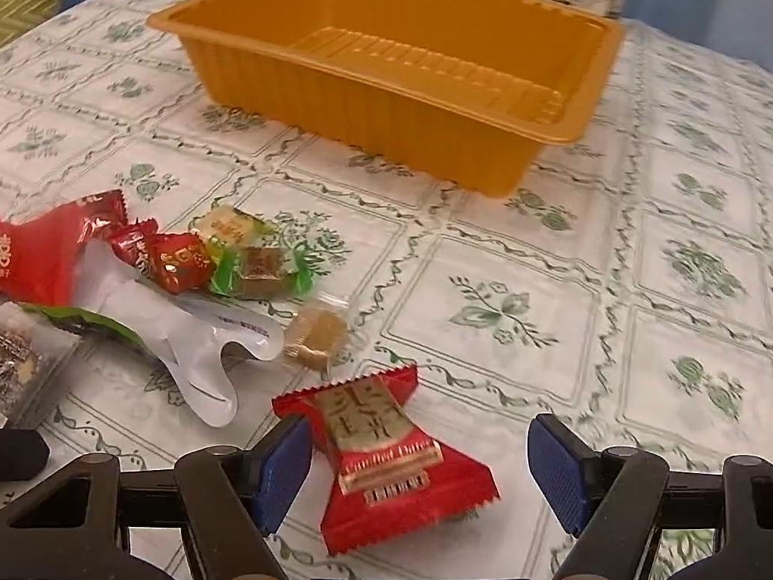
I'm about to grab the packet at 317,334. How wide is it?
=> 0.022 metres
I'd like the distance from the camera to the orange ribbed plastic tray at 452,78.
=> 0.403 metres
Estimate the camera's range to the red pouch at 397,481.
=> 0.149 metres
